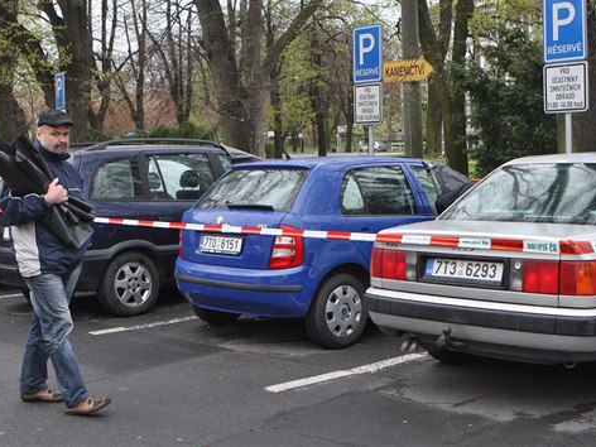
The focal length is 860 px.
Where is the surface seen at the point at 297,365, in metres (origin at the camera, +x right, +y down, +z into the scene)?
(-0.01, 1.11, 6.74)

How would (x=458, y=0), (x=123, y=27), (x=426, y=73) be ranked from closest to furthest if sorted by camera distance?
1. (x=426, y=73)
2. (x=458, y=0)
3. (x=123, y=27)

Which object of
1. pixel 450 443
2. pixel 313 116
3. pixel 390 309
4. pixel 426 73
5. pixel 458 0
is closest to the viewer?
pixel 450 443

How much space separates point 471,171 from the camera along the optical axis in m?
22.9

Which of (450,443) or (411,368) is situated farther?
(411,368)

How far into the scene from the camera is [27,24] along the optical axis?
95.2 ft

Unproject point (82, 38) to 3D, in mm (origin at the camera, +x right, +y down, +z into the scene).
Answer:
(-5716, -4914, 22761)

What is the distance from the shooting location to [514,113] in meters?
16.6

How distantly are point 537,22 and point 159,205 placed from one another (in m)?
16.2

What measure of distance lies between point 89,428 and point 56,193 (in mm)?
1432

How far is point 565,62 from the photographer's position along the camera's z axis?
8.69 metres

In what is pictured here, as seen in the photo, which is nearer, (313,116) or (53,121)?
(53,121)

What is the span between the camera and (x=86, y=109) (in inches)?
899

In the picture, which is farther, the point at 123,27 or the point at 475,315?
the point at 123,27

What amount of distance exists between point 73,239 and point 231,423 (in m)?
1.50

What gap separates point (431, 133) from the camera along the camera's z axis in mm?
34737

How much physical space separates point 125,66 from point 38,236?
1232 inches

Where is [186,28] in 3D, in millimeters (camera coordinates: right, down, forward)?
(-2738, -4780, 21096)

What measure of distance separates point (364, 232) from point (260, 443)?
9.69 feet

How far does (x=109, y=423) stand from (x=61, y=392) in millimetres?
439

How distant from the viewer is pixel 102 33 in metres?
36.8

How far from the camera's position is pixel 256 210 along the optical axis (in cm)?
728

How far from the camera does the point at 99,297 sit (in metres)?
8.74
